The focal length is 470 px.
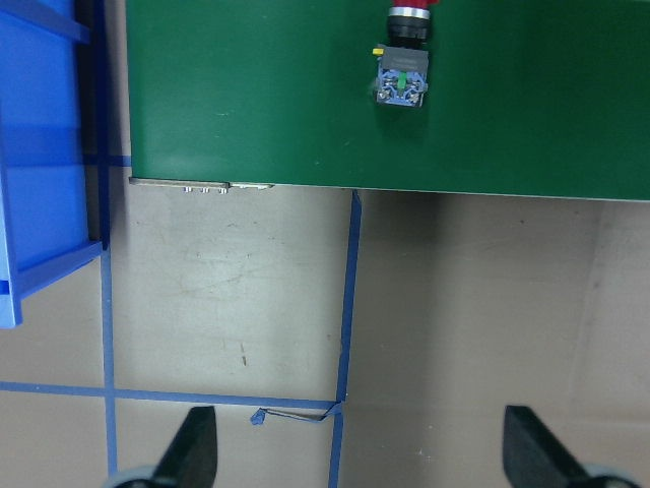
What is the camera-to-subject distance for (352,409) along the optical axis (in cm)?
49.5

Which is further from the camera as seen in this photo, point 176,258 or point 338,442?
point 338,442

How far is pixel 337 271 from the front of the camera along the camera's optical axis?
46.4 cm

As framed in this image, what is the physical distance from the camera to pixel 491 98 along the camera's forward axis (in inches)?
14.29

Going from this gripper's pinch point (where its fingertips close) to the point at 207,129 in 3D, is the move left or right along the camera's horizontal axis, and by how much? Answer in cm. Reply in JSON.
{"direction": "left", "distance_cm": 10.5}

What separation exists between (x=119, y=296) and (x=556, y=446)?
43.7cm

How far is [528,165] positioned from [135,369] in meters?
0.419

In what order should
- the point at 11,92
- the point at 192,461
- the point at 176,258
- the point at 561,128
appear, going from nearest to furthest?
the point at 192,461
the point at 11,92
the point at 561,128
the point at 176,258

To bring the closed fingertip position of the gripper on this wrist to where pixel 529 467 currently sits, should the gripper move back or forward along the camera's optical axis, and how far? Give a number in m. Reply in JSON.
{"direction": "back", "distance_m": 0.034}

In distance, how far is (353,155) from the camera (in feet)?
1.213

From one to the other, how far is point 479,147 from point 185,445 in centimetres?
32.2

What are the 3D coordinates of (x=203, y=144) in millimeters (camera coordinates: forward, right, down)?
(367, -97, -79)

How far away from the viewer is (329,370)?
485 mm

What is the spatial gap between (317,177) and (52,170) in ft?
0.710

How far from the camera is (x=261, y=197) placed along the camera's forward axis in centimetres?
44.8

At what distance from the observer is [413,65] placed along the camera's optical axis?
0.336m

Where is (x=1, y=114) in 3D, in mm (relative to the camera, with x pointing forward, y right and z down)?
(311, -217, -87)

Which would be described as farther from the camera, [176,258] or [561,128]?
[176,258]

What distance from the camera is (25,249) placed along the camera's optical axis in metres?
0.350

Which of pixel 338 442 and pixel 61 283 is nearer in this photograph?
pixel 61 283

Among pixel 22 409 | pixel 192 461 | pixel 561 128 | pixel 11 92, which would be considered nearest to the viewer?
pixel 192 461

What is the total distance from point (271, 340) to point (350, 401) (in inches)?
4.17

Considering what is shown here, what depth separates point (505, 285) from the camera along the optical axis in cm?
46.7

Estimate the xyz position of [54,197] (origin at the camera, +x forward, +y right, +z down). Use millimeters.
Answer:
(388, -225, -40)

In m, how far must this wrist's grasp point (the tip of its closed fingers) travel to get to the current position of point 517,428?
0.049

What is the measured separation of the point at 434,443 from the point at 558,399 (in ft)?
0.453

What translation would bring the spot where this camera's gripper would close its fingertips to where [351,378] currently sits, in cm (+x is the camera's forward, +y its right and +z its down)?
(32.7, 1.3, 8.0)
